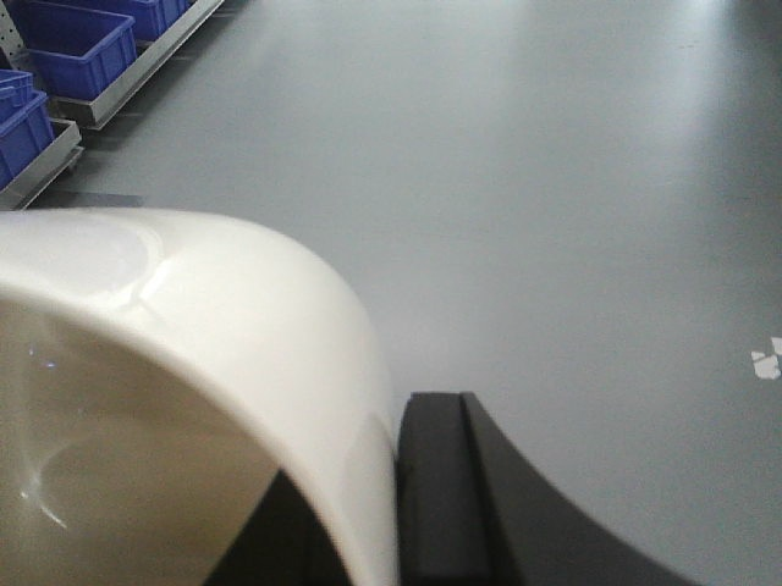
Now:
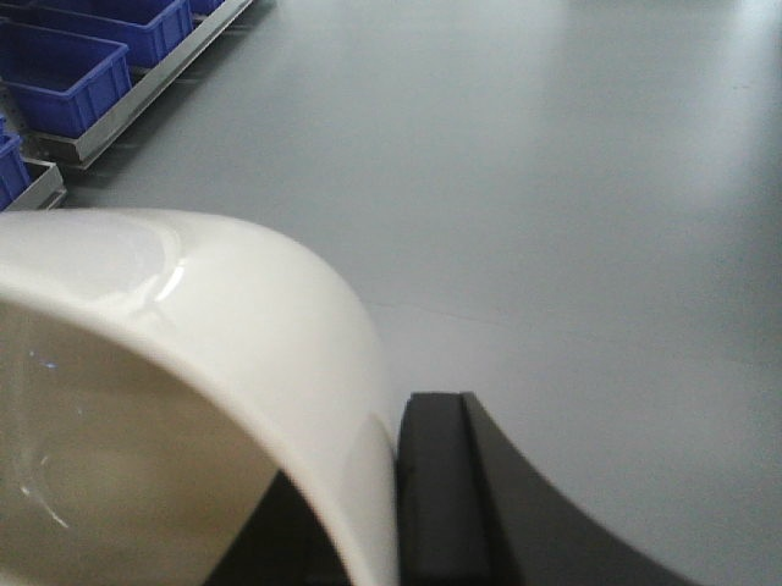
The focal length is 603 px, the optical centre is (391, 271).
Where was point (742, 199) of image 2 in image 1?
[687, 136]
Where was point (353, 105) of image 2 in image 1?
[341, 73]
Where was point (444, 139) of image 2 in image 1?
[426, 99]
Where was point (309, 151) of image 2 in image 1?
[304, 113]
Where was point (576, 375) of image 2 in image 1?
[549, 276]
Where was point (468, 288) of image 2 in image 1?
[455, 216]
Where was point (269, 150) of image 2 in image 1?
[266, 113]
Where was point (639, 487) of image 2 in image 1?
[604, 354]
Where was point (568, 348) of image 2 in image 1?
[542, 257]
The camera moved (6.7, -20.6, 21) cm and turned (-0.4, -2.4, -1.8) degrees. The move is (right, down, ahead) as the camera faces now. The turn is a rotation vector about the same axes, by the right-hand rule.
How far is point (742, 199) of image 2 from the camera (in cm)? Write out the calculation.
In image 1: (687, 136)
Lens distortion: small
Corrected for the turn = (687, 136) rotated by (0.4, 2.4, 1.8) degrees = (724, 139)
Shift in y = 139 - 199 = -60 px
Pixels from centre = 139 - 271 = -132 px
Depth = (focal length * move down - pixels from centre * move ahead) / shift = (603 * (-20.6) - (-132) * 21) / (-60) = (-12421.8 - (-2772)) / (-60) = -9649.8 / (-60) = 160.8 cm
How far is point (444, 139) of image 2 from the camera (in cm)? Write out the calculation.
In image 1: (426, 99)
Lens distortion: small
Corrected for the turn = (426, 99) rotated by (0.4, 2.4, 1.8) degrees = (457, 95)
Shift in y = 95 - 139 = -44 px
Pixels from centre = 95 - 271 = -176 px
Depth = (focal length * move down - pixels from centre * move ahead) / shift = (603 * (-20.6) - (-176) * 21) / (-44) = (-12421.8 - (-3696)) / (-44) = -8725.8 / (-44) = 198.3 cm
